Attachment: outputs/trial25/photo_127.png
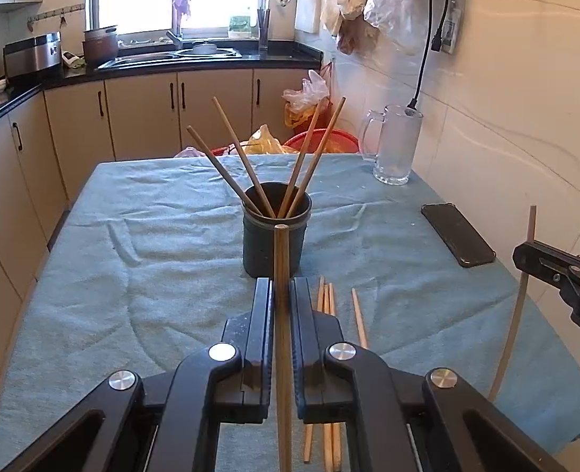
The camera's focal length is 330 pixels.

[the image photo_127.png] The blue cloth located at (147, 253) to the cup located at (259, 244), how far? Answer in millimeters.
Looks like 170 mm.
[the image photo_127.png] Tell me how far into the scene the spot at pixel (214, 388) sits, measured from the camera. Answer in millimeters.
It's about 72 mm away.
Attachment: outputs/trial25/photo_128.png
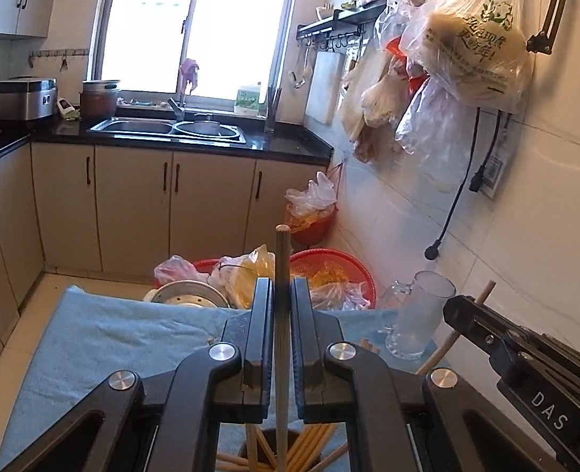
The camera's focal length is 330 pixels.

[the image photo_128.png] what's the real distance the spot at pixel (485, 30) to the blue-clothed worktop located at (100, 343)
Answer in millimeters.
That's roughly 799 mm.
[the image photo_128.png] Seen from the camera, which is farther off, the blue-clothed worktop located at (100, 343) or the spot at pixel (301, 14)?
The spot at pixel (301, 14) is more distant.
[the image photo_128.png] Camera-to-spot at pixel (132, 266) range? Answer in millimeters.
I'd say 1513 mm.
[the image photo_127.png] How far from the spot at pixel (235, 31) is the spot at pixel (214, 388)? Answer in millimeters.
About 2123 mm, straight-line.
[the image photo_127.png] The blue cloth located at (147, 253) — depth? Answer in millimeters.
That's 423 mm.
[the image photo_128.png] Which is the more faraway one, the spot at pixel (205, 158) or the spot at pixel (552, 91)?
The spot at pixel (205, 158) sits farther back.
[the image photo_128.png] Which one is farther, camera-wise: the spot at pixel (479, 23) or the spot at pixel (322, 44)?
It would be the spot at pixel (322, 44).
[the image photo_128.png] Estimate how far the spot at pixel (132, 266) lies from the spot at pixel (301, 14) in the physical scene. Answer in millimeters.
Roughly 1684 mm in a straight line.
